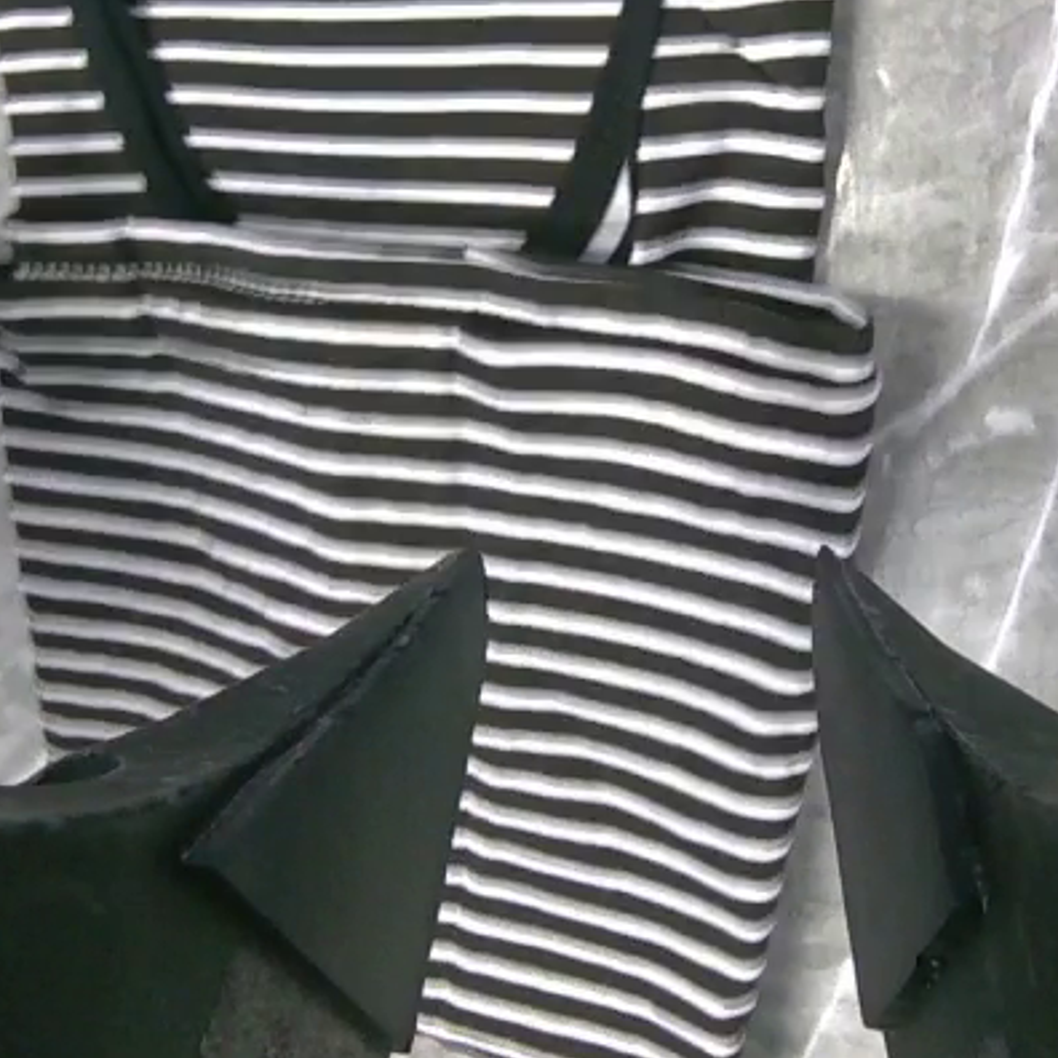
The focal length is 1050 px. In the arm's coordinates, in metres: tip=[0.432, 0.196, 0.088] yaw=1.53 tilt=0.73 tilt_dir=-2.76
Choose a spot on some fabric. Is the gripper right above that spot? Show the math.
Fabric: pixel (324, 394)
Going straight down, the gripper lands at: (768, 475)
Error right in the picture ≈ -0.107 m
Error up in the picture ≈ 0.010 m
Picture right, in the arm's axes = (cos(yaw), sin(yaw)) = (cos(1.53), sin(1.53)) = (0.041, 0.999)
Picture up, in the arm's axes = (-sin(yaw), cos(yaw)) = (-0.999, 0.041)
Move = error right * picture right + error up * picture up = -0.107 * (0.041, 0.999) + 0.010 * (-0.999, 0.041) = (-0.014, -0.106) m
Goal = tip + move = (0.432, 0.196) + (-0.014, -0.106) = (0.418, 0.090) m
Length of the move = sqrt((-0.014)^2 + (-0.106)^2) = 0.107 m
Lined up (within 0.02 m)? 0.107 >= 0.02, so no
